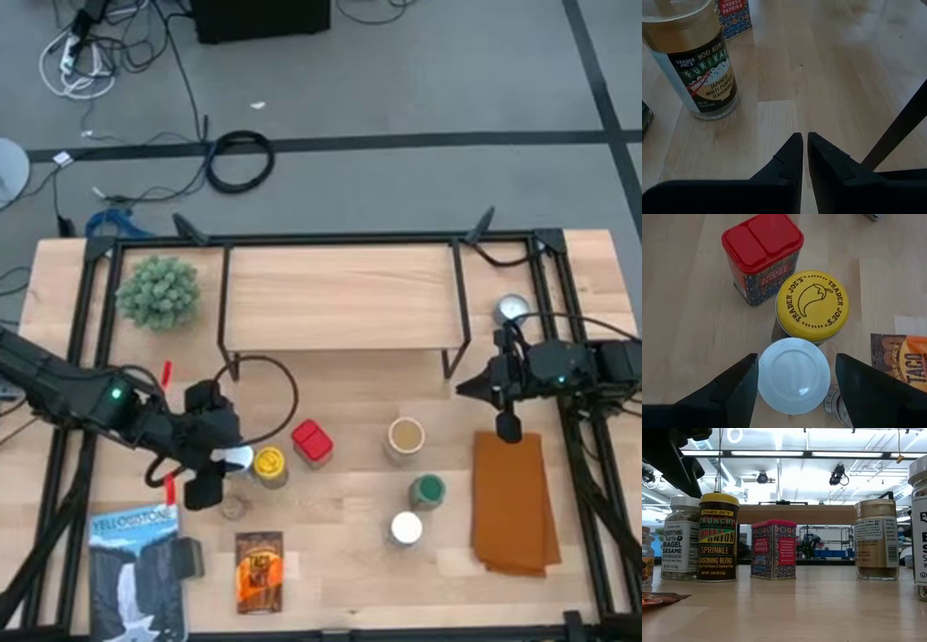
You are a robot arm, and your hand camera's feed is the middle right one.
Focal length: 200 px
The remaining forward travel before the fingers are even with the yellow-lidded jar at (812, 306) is 3 cm.
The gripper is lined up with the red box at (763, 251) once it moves 2 cm left and 6 cm up.
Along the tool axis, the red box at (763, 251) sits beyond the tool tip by 8 cm.
